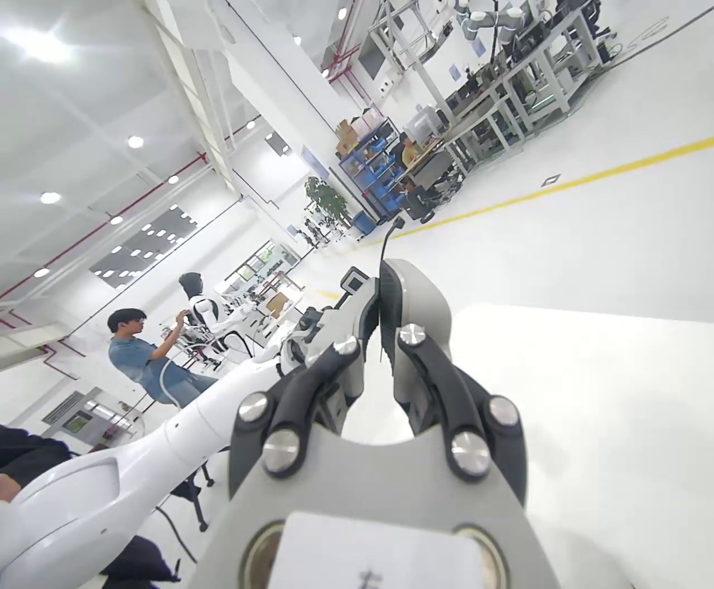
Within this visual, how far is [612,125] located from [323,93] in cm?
475.4

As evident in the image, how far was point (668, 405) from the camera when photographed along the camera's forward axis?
278 mm

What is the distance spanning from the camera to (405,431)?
0.479 meters

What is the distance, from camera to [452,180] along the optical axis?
3.770 m

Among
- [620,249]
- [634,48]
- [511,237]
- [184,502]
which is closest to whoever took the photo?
[620,249]

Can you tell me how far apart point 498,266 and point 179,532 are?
3.321 meters

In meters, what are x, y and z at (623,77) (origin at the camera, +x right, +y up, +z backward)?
(2.553, 2.058, -2.572)

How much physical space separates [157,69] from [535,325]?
20.899 feet

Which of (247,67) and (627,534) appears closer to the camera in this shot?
(627,534)

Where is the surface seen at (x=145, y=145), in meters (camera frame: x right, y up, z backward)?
(-4.520, 2.525, -4.815)

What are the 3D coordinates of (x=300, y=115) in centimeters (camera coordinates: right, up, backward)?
(-149.0, 306.9, -475.3)

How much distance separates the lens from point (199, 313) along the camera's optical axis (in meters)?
2.361

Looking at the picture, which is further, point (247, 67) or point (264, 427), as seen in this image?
point (247, 67)

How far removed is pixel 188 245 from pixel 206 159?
221.1 centimetres

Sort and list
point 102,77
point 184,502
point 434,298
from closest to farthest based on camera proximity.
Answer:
point 434,298, point 184,502, point 102,77

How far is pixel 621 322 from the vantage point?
0.374m

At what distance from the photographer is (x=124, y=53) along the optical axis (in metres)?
3.548

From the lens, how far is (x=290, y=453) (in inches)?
2.26

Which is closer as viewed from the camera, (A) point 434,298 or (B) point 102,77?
(A) point 434,298

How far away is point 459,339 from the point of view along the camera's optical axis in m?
0.568

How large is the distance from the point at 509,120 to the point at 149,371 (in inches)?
187.98

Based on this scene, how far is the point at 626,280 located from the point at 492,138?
3.187m

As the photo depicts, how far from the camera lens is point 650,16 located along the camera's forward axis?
10.060ft
